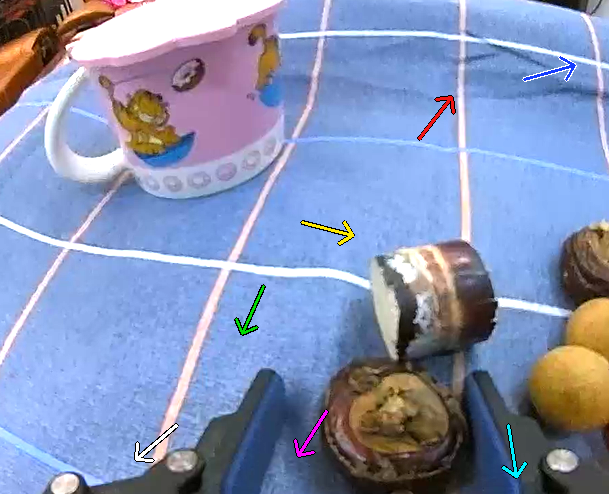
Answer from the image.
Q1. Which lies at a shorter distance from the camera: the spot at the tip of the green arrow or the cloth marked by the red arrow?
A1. Going with the spot at the tip of the green arrow.

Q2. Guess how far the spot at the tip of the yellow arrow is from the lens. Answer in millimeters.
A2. Around 162 millimeters.

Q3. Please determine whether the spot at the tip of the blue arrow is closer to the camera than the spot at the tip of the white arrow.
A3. No

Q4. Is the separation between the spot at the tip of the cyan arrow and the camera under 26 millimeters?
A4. No

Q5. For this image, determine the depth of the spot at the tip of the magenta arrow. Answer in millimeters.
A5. That's 105 millimeters.

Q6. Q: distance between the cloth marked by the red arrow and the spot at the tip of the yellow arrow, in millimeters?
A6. 120 millimeters

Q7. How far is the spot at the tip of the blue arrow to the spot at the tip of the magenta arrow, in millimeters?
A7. I get 257 millimeters.

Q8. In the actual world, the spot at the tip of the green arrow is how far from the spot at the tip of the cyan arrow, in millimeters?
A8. Around 95 millimeters.

